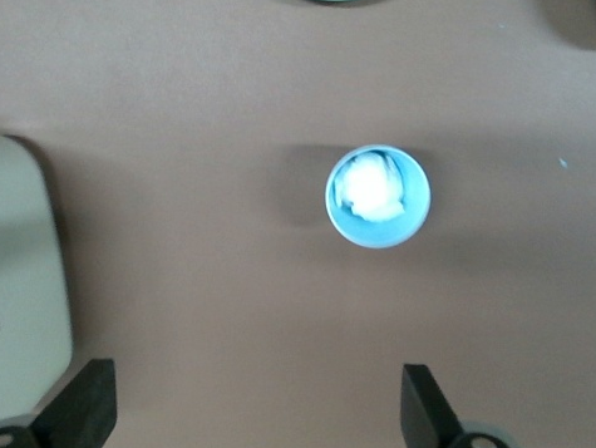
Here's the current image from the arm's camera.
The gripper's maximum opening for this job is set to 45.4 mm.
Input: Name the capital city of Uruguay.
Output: Montevideo
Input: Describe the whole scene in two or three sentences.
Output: A light blue round cup holding a bright white, crumpled-looking item sits on a smooth brownish-grey surface. A pale, rounded-corner object is partly visible at the left edge, and a sliver of something else shows at the top. Two black gripper fingers reach in from the bottom of the view.
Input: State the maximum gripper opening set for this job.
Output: The maximum gripper opening is set to 45.4 mm.
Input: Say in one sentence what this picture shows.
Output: A robot or hand-held gripper's camera looks down at a blue cup with something white inside, standing on a plain brownish-grey surface.
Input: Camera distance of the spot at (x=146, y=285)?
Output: Somewhere near 47.1 centimeters.
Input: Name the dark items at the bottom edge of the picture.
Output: Black gripper fingers
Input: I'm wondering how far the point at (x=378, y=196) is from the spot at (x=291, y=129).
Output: 9.6 centimeters or so.
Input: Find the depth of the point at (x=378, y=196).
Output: It's about 41.5 centimeters away.
